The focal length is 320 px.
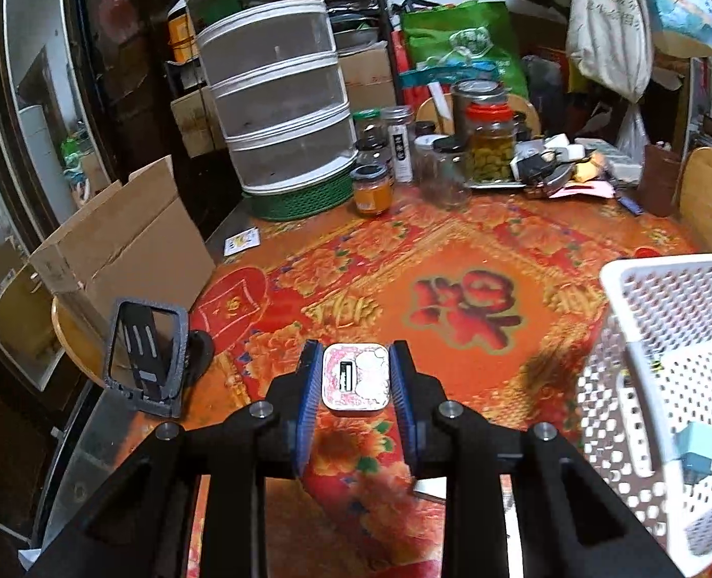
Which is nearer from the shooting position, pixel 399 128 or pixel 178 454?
pixel 178 454

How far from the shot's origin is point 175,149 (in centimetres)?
90.8

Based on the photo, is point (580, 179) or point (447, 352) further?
point (580, 179)

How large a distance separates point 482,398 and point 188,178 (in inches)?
45.13

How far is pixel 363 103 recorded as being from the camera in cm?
80.5

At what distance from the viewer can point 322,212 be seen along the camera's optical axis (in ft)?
1.82

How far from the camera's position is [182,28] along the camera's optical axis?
673 mm

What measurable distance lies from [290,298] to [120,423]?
0.28m

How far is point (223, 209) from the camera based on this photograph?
1.09m

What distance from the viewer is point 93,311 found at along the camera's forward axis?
25.4 cm

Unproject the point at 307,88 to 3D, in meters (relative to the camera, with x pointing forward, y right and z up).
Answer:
(0.427, -0.078, 0.321)

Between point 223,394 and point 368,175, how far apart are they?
0.37 meters

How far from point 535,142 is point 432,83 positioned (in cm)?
52.0

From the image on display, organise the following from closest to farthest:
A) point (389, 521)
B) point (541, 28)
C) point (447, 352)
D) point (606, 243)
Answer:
point (389, 521) → point (447, 352) → point (606, 243) → point (541, 28)

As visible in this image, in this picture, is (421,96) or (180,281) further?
(421,96)

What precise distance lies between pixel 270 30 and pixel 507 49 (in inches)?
32.09

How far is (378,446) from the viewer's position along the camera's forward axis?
0.24 meters

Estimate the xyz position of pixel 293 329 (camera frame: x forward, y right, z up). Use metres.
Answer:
(0.358, -0.072, -0.048)

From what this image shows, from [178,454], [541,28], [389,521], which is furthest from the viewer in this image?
[541,28]

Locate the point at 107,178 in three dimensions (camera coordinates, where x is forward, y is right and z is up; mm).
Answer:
(630, -699, 295)

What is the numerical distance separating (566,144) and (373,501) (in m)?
0.65

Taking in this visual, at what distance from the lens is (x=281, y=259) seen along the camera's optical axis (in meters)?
0.47

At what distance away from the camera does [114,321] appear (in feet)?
0.86
